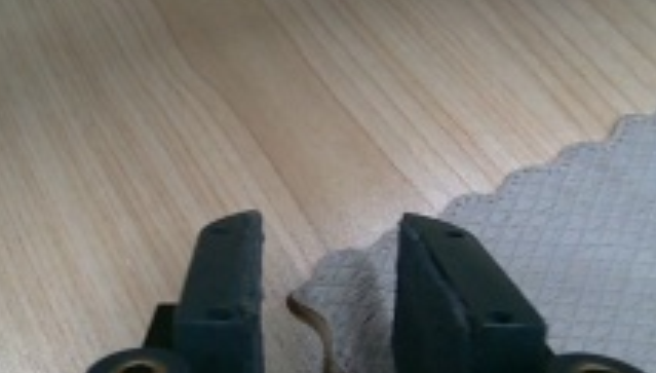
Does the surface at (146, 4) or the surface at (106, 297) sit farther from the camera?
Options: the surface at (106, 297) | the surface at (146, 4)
the surface at (146, 4)
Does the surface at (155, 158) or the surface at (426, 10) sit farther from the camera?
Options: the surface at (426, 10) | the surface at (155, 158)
the surface at (426, 10)
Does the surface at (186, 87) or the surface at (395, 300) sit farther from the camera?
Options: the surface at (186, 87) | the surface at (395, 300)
the surface at (186, 87)
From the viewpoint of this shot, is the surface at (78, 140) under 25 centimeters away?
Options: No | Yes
Yes
